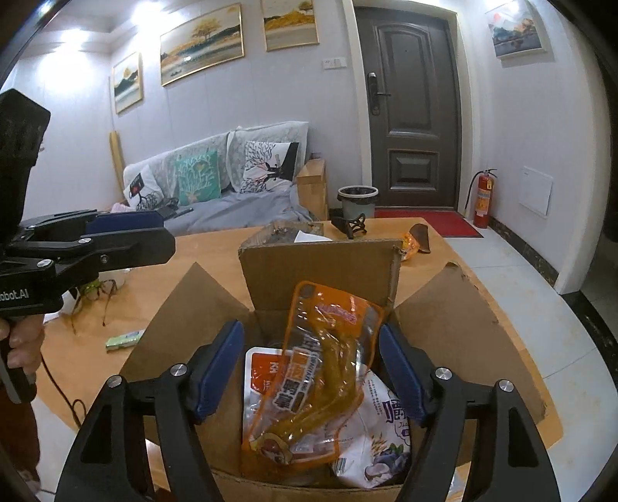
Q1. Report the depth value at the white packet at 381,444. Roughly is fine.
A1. 134 mm

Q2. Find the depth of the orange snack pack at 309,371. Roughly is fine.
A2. 166 mm

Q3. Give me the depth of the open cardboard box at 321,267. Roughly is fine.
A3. 188 mm

